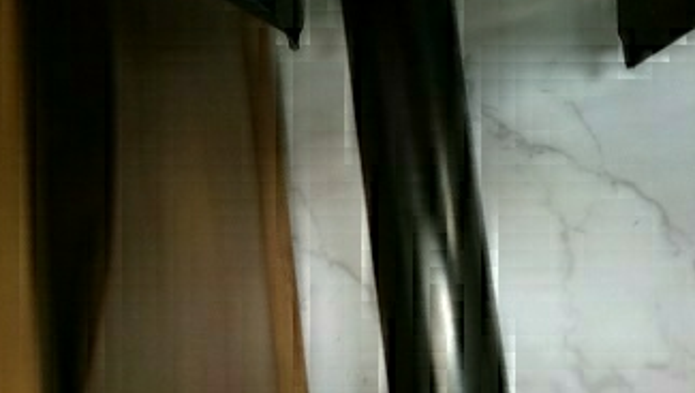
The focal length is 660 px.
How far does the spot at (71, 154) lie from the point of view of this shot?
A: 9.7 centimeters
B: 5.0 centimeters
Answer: A
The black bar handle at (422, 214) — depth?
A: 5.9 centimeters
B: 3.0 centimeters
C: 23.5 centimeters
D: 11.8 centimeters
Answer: D
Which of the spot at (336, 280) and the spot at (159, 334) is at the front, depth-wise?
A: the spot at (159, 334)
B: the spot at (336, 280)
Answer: A
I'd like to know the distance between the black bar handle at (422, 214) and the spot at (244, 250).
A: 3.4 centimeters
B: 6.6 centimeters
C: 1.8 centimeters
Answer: B
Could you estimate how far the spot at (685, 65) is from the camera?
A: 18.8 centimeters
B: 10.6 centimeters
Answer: A
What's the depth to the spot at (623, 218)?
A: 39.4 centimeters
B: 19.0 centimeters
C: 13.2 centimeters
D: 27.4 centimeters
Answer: B
